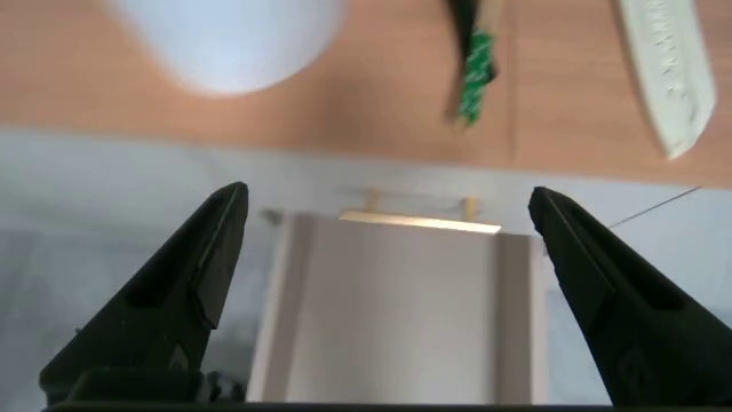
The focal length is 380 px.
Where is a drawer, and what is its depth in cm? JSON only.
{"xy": [405, 322], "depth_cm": 60.4}
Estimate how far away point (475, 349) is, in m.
0.585
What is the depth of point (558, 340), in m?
0.887
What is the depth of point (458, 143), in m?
0.245
